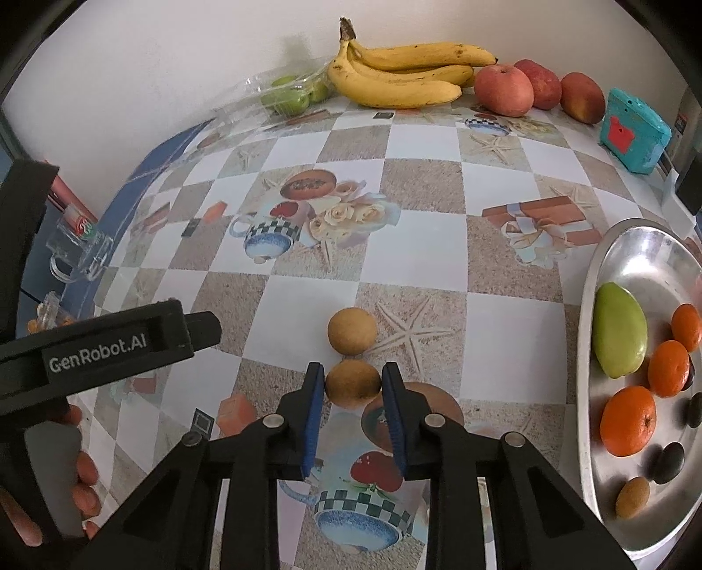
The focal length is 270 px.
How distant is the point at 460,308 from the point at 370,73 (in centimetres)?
31.5

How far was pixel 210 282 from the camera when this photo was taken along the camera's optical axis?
198 millimetres

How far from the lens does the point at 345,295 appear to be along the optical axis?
16.4cm

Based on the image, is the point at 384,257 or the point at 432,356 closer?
the point at 432,356

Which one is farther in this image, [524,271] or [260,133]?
[260,133]

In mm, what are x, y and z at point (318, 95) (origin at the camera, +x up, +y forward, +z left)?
(283, 289, 43)

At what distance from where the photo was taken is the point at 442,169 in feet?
0.625

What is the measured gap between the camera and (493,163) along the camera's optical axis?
0.184 m

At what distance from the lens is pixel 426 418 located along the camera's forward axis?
7.8 centimetres

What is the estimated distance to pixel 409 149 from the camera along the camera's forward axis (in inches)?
8.22

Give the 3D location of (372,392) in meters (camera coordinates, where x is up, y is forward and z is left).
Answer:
(-0.042, 0.120, -0.011)

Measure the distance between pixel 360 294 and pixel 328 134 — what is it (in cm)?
19.7

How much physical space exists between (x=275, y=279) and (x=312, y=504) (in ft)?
0.480

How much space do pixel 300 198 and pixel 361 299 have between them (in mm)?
111

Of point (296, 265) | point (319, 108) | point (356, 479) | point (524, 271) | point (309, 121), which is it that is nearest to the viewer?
point (356, 479)

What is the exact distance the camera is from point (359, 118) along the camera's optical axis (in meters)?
0.253

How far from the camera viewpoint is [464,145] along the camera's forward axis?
19.9 cm

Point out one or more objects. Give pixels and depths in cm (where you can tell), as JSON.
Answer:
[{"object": "wall", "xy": [175, 52]}, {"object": "turquoise box", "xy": [636, 132]}, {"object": "patterned tablecloth", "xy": [417, 258], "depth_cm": 16.3}]
